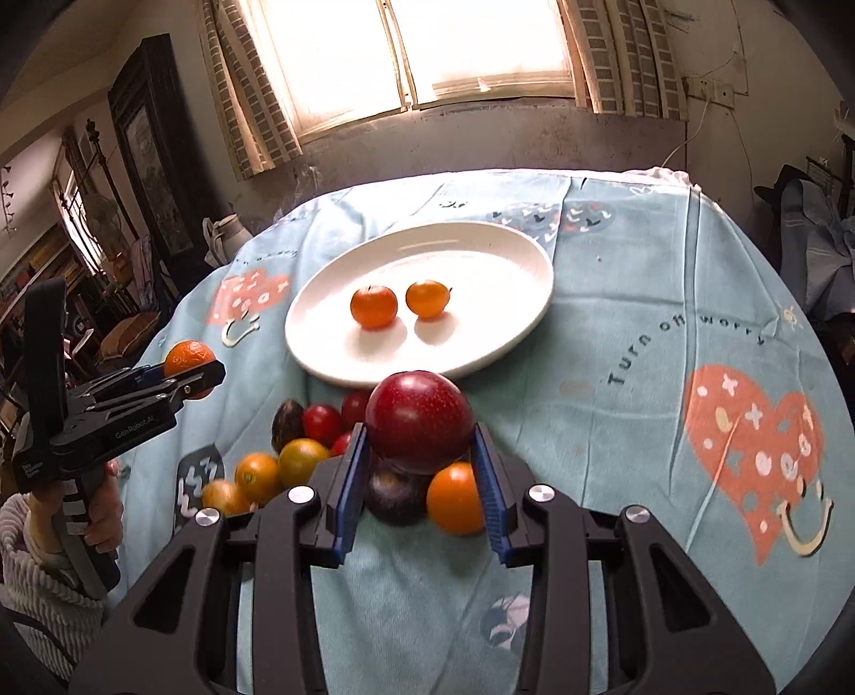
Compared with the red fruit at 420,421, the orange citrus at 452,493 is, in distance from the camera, farther.
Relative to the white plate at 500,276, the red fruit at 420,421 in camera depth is closer.
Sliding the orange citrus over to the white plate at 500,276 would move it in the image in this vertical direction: up.
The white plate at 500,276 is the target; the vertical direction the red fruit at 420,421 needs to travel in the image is up.
